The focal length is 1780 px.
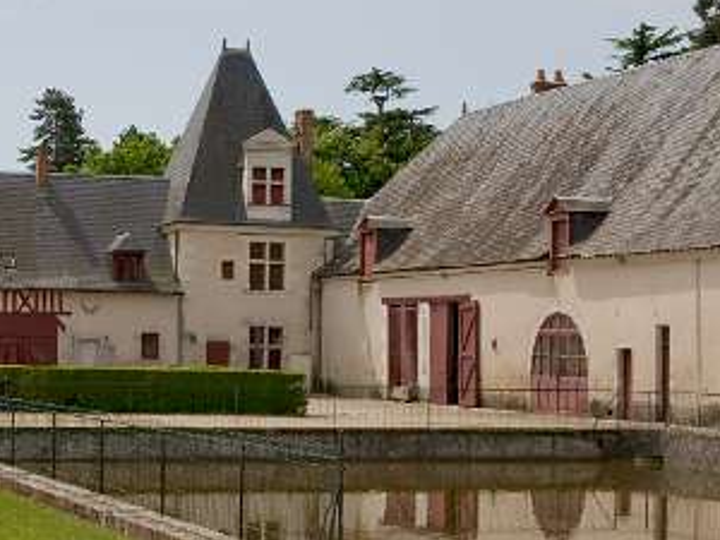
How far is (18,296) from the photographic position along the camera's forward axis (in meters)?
40.6

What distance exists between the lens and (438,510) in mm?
20543

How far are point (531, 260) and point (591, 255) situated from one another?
203 cm

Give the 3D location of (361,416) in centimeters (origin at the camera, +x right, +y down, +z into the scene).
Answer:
(1, 264, 3201)

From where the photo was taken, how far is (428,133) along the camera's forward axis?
201 ft

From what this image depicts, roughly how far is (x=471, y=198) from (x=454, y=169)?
8.12 ft

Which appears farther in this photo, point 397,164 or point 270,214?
point 397,164

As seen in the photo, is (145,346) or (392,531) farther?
(145,346)

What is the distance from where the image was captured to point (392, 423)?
29.5 m

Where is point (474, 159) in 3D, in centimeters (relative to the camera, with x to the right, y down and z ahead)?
(255, -248, 4032)

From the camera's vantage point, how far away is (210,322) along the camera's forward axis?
41.3 m

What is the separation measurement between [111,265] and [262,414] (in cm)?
1098

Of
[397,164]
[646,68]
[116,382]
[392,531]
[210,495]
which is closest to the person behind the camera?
[392,531]

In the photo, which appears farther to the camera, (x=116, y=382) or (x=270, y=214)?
(x=270, y=214)

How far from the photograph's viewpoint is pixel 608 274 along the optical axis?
3178 cm

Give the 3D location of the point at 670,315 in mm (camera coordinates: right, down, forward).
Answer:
(5163, 766, 30083)

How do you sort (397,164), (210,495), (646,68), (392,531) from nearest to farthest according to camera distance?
(392,531) → (210,495) → (646,68) → (397,164)

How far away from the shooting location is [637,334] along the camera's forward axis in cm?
3092

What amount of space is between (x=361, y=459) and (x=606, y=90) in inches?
565

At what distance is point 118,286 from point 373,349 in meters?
6.18

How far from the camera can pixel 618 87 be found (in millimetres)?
37263

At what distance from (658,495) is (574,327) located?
9.53 meters

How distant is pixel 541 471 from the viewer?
2628cm
